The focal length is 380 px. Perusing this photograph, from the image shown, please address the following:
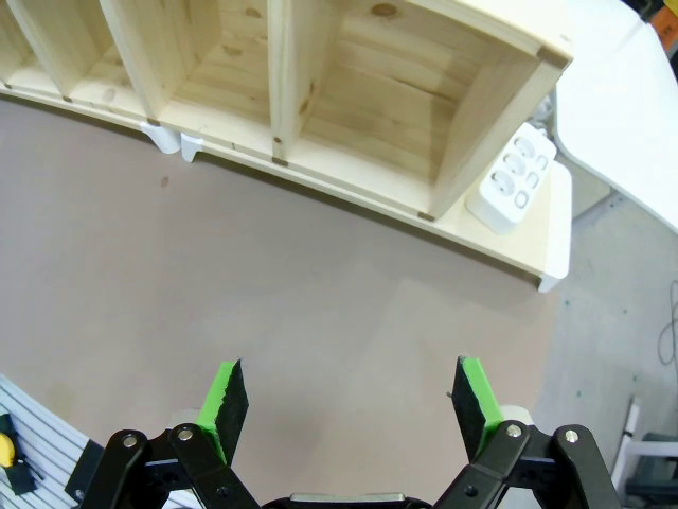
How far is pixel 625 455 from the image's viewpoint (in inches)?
48.80

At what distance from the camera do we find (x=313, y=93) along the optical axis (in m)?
0.436

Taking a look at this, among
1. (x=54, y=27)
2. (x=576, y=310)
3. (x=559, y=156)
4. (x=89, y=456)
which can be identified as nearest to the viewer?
(x=54, y=27)

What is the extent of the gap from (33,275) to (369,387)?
19.34 inches

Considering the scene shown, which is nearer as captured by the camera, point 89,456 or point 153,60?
point 153,60

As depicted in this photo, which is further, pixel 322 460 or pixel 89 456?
pixel 89 456

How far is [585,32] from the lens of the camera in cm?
81.5

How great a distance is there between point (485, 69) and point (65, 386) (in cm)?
64.7

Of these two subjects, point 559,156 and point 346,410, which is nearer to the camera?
point 346,410

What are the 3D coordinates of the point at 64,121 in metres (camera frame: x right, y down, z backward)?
(-0.470, -0.241, -0.501)

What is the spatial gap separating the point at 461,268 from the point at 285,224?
9.61 inches

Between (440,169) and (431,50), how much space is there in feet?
0.508

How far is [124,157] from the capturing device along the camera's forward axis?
49.4 cm

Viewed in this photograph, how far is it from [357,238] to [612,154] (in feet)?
2.013

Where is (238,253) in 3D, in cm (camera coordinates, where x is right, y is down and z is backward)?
(-12.7, -1.1, -47.4)

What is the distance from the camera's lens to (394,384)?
1.472ft

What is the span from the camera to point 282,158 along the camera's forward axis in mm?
448

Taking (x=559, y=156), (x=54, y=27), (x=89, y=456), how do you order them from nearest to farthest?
(x=54, y=27) → (x=89, y=456) → (x=559, y=156)

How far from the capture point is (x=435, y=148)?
18.80 inches

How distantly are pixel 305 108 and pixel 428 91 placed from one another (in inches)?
7.45

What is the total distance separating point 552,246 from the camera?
1.566 ft

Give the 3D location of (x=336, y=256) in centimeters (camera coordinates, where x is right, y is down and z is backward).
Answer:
(-0.4, -0.9, -49.0)

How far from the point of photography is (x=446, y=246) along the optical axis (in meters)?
0.513
